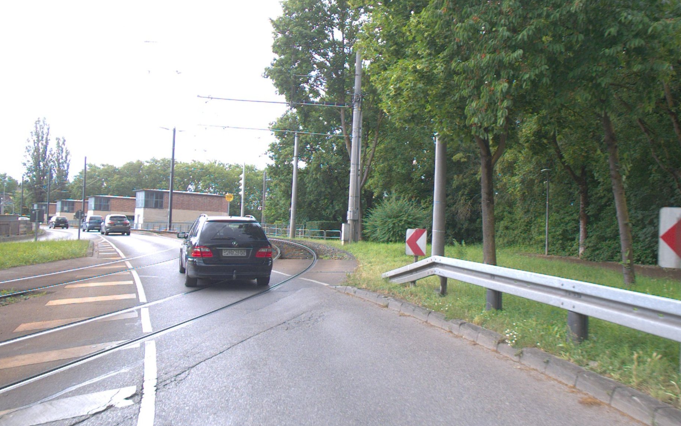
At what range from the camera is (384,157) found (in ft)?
147

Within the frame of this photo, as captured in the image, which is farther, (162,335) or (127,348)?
(162,335)

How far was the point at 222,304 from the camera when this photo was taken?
400 inches

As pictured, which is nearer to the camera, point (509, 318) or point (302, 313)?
point (509, 318)

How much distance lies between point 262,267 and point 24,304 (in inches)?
164

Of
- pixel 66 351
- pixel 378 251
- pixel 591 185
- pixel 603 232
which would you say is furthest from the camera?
pixel 591 185

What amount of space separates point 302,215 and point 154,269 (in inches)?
1427

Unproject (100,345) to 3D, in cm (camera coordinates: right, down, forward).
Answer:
(-279, 146, 698)

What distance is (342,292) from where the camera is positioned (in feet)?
38.5

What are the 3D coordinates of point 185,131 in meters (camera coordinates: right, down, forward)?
(-15.00, -7.49, 58.13)

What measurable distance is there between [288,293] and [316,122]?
29.5 metres

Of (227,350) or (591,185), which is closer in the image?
(227,350)

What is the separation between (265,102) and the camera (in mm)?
31848

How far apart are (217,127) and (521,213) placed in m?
17.3

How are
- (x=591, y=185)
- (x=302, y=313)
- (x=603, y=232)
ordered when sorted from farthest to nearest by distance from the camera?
(x=591, y=185)
(x=603, y=232)
(x=302, y=313)

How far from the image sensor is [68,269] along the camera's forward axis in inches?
618

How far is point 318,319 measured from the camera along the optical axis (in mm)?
8932

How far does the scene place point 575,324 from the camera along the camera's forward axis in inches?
243

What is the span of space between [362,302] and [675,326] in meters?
6.33

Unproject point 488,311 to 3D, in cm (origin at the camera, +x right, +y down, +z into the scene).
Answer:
(191, 121, 772)

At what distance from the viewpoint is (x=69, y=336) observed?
7.47 m

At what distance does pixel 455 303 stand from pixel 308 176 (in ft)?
136

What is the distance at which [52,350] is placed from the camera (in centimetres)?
671
